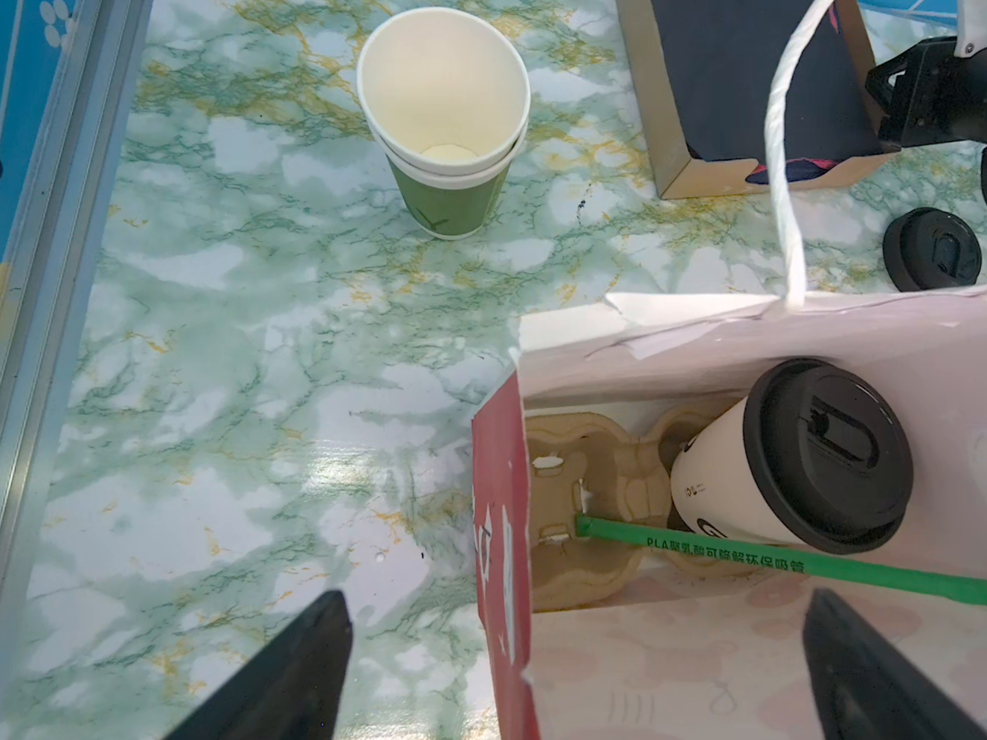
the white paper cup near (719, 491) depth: 0.270 m
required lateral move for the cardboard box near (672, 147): Right
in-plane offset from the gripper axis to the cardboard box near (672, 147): Right 0.084 m, up 0.033 m
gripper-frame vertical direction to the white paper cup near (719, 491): Down
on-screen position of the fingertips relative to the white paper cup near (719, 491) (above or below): Below
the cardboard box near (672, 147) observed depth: 0.399 m
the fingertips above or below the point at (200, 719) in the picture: Above
